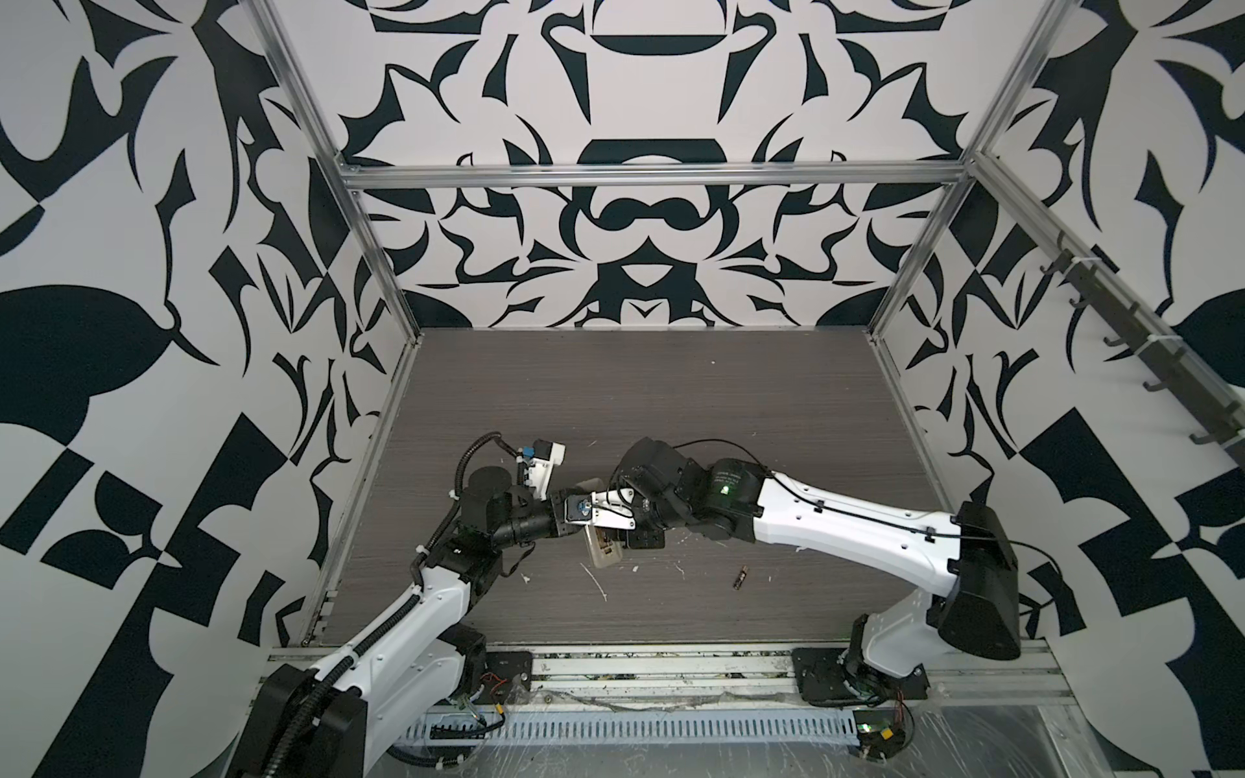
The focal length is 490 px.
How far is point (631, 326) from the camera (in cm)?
127.1
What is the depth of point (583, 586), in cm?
85.4
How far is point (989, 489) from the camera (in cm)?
90.7
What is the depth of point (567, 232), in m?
1.065
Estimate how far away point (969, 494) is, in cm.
95.8
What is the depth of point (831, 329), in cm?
126.0
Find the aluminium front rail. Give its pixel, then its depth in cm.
(919, 678), 74.9 cm
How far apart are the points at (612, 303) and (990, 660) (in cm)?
95.5
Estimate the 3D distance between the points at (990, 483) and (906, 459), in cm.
14.4
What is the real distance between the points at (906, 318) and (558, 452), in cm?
91.7
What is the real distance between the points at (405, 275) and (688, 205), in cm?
66.1
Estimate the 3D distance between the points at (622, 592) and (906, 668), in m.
0.424
